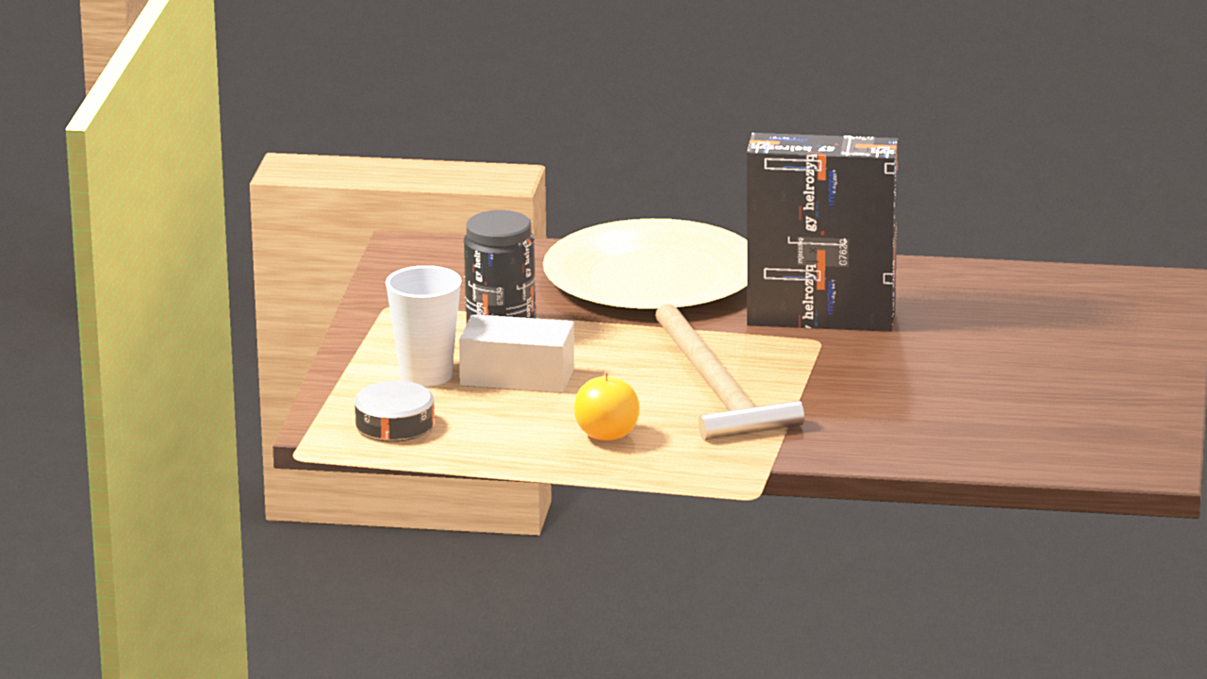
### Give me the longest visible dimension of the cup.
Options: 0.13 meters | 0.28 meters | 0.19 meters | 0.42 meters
0.13 meters

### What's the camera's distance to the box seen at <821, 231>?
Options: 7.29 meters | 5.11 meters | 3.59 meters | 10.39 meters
5.11 meters

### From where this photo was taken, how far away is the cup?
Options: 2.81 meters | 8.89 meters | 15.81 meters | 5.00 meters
5.00 meters

